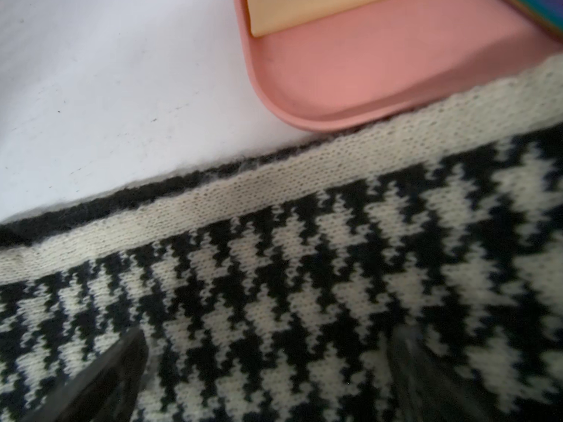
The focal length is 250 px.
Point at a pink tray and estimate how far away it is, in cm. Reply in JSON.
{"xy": [338, 72], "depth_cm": 11.0}
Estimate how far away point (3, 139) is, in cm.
15.4
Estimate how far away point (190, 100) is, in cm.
12.8
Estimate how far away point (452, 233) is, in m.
0.088
